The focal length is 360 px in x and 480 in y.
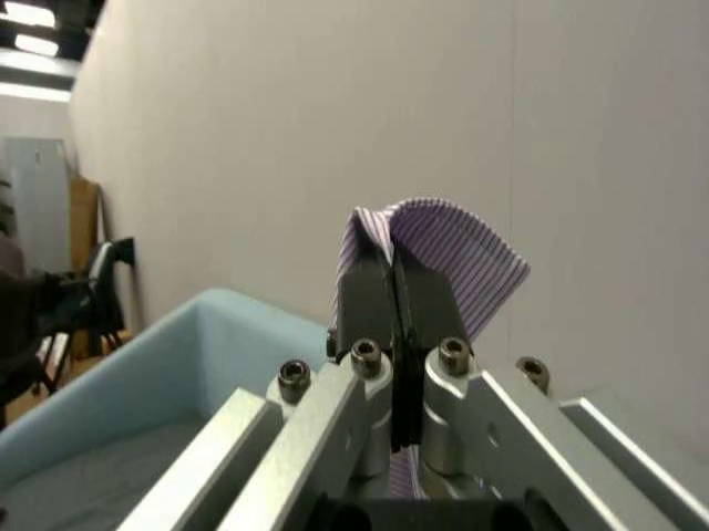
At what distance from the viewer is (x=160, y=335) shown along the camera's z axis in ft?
4.362

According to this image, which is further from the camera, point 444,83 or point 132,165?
point 132,165

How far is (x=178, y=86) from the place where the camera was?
1612mm

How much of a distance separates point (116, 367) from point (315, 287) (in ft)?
2.561

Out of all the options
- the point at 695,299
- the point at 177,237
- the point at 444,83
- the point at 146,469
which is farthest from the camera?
the point at 177,237

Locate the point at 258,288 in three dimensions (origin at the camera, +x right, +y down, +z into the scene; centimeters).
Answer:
(-31.8, 5.6, 124.1)

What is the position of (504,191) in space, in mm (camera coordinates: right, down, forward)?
(254, -92, 589)

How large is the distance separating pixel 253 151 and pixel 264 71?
193mm

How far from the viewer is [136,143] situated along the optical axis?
220.8 cm

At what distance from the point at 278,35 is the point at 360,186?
0.458m

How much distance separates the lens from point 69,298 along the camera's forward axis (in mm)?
2286

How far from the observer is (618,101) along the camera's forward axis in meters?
0.464

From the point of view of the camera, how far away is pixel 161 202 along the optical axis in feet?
6.454

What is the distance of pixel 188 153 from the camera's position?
1598 millimetres

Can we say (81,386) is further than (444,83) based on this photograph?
Yes

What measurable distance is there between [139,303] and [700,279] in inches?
111.81

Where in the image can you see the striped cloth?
[443, 249]

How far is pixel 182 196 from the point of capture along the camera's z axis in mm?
1710
